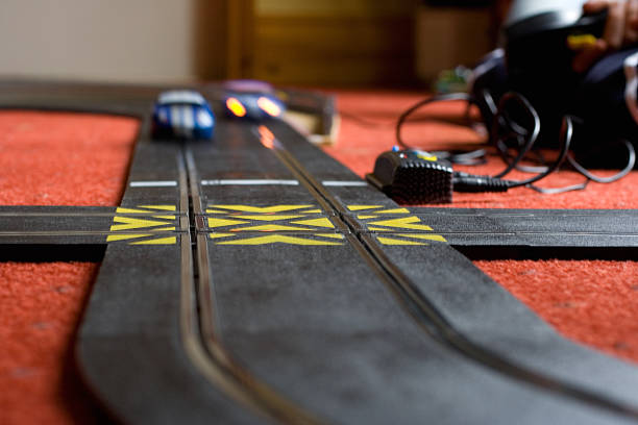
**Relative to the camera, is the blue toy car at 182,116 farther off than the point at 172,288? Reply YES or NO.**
YES

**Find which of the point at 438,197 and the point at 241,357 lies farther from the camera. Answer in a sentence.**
The point at 438,197 is the more distant one.

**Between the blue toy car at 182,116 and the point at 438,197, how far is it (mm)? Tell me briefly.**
Best guess: 322 mm.

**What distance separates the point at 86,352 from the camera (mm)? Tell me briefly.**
Roughly 532 mm from the viewpoint.

